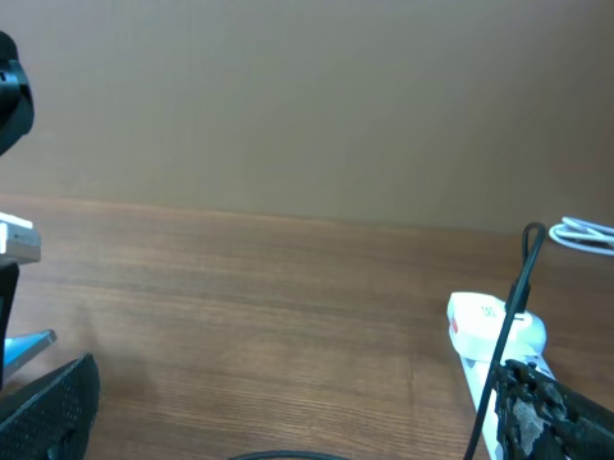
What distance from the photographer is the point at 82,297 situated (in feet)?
1.40

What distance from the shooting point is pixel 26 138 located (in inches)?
24.83

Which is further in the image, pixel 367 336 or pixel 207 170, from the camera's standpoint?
pixel 207 170

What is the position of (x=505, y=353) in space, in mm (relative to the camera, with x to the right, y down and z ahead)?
(157, 98, 329)

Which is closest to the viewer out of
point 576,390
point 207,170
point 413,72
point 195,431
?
point 195,431

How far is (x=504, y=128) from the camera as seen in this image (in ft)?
1.85

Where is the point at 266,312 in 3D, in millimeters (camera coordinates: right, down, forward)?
(-41, 84, 421)

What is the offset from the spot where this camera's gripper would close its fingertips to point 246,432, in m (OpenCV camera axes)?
(-0.041, 0.110, 0.200)

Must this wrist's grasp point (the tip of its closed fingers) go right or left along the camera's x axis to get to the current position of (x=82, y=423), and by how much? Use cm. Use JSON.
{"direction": "left", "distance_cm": 4.6}

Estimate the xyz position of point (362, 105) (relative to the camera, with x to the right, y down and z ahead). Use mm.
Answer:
(76, -170, 566)

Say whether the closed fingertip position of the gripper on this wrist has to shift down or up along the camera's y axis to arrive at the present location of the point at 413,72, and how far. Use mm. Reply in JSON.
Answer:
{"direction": "up", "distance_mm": 241}

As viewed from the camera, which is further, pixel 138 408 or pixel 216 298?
pixel 216 298

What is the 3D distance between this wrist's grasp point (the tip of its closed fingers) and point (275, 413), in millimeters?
241

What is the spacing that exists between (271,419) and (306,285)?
7.28 inches

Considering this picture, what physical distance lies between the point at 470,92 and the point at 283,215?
31.3 centimetres

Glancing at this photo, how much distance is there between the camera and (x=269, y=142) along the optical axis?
1.965 ft

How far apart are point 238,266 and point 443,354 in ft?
0.81

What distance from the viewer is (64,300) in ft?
1.38

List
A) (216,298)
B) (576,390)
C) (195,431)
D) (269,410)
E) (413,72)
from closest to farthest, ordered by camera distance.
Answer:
(195,431)
(269,410)
(576,390)
(216,298)
(413,72)

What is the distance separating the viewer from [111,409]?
0.30m

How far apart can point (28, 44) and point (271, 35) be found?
0.35 metres

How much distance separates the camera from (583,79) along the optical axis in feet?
1.73

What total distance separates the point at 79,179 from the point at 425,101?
1.764ft

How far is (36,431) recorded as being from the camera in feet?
0.24

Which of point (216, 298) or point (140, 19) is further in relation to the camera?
point (140, 19)

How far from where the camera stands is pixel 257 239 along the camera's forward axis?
0.56 m

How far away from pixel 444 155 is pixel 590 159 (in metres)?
0.20
